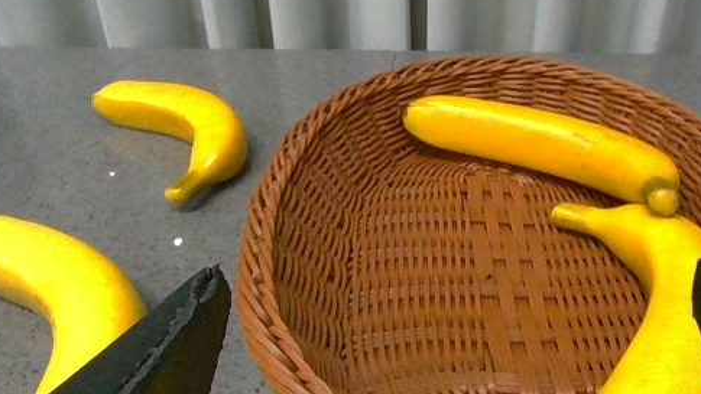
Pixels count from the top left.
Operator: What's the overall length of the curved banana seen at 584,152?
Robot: 177 mm.
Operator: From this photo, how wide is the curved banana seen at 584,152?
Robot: 39 mm.
